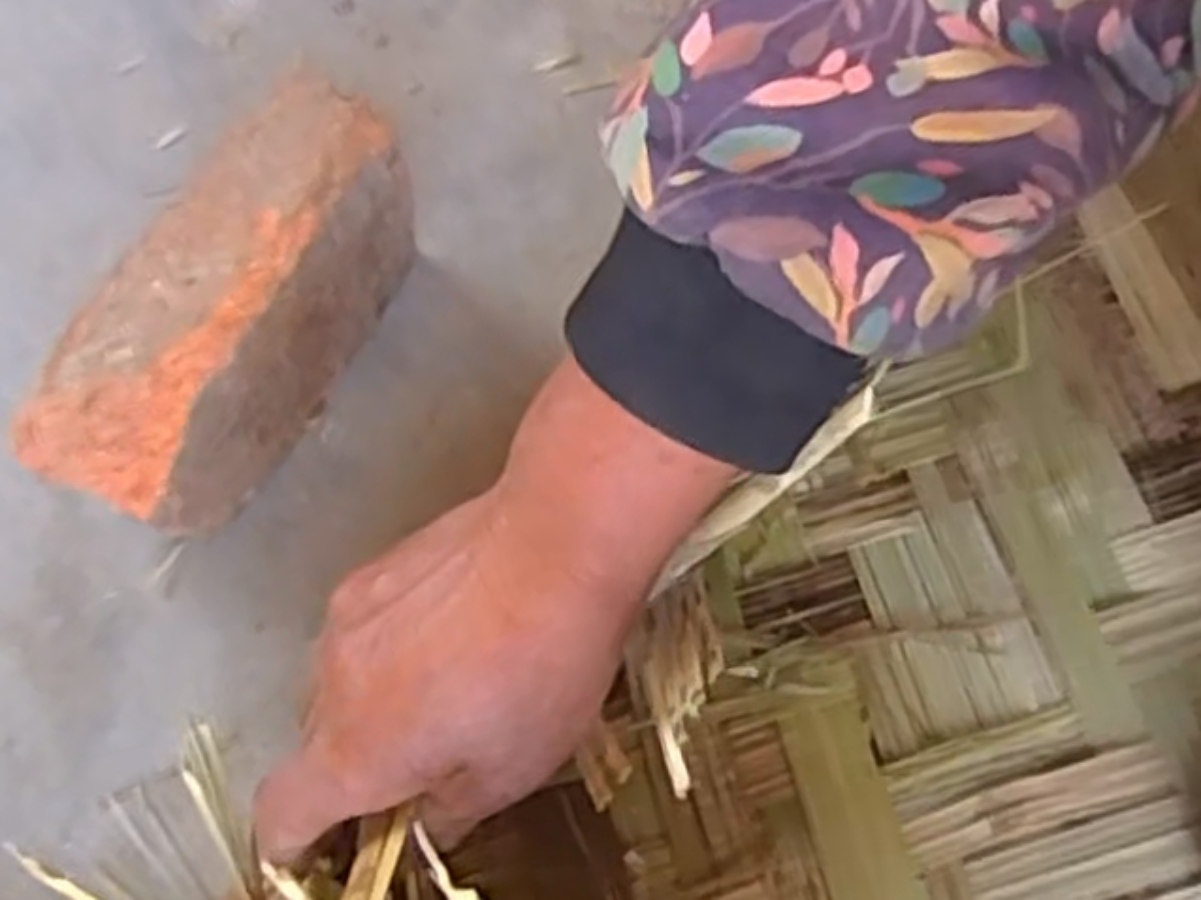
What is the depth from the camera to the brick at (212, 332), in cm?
46.9
